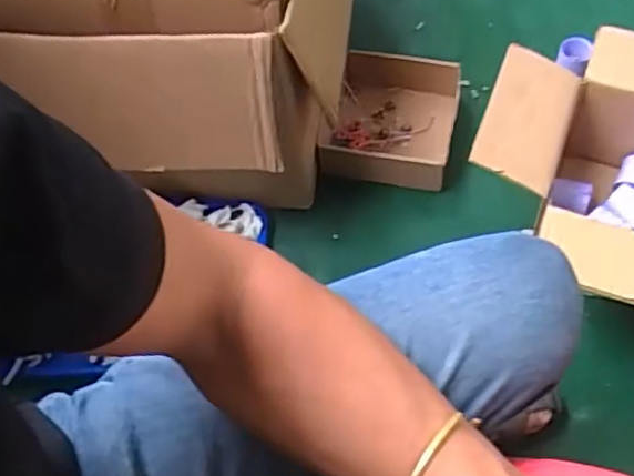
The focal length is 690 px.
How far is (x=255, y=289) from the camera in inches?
13.94

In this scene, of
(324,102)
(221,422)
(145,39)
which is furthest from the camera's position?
(324,102)

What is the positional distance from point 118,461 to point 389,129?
747 millimetres

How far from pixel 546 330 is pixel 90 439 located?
0.275 metres

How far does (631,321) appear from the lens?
33.62 inches

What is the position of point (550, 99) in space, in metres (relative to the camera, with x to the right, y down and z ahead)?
(0.274, -0.162, 0.783)

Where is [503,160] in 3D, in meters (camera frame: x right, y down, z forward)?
(0.227, -0.094, 0.817)

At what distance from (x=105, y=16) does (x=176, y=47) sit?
81mm

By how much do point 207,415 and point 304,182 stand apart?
591 mm

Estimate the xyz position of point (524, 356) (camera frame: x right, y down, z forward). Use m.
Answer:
(0.120, 0.068, 0.395)

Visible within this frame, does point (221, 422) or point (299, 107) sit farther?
point (299, 107)

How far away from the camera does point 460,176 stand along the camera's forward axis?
988 mm

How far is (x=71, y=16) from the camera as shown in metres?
0.729

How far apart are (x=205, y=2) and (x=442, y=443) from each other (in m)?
0.531

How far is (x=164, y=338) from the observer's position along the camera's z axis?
328 mm

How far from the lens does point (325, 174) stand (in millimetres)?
1040

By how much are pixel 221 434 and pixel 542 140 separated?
0.557 meters

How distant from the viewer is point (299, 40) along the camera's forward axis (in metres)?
0.748

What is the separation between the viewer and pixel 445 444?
340 mm

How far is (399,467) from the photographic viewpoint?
33.8cm

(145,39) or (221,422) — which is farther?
(145,39)

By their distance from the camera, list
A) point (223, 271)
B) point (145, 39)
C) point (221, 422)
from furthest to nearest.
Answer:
point (145, 39) → point (221, 422) → point (223, 271)

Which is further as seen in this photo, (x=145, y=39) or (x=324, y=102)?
(x=324, y=102)
